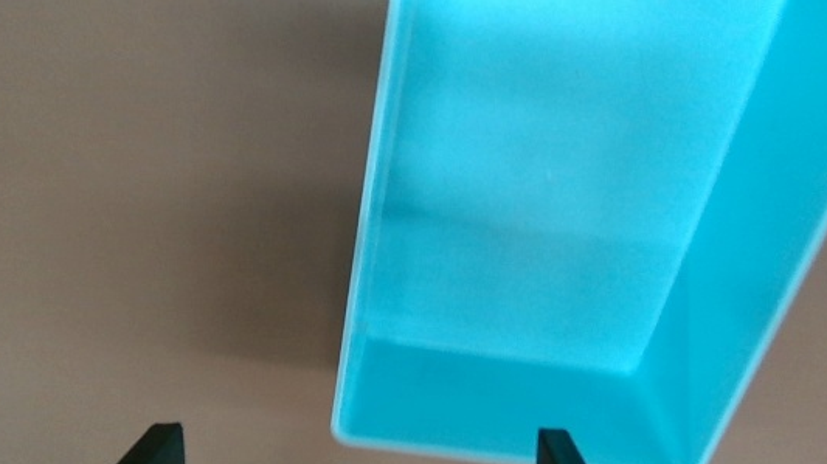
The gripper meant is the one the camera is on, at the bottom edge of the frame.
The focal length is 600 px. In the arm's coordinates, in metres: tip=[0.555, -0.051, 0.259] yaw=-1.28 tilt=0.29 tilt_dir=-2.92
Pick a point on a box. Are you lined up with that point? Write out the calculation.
Box: pixel (751, 253)
Where the gripper would land: (392, 160)
Error right in the picture: about 0.216 m
Error up in the picture: about -0.040 m
Picture right, in the arm's axes = (cos(yaw), sin(yaw)) = (cos(-1.28), sin(-1.28)) = (0.287, -0.958)
Picture up, in the arm's axes = (-sin(yaw), cos(yaw)) = (0.958, 0.287)
Move = error right * picture right + error up * picture up = 0.216 * (0.287, -0.958) + (-0.040) * (0.958, 0.287) = (0.024, -0.218) m
Goal = tip + move = (0.555, -0.051) + (0.024, -0.218) = (0.579, -0.269) m
Length of the move = sqrt(0.024^2 + (-0.218)^2) = 0.219 m
Lined up (within 0.02 m)? 0.219 >= 0.02, so no
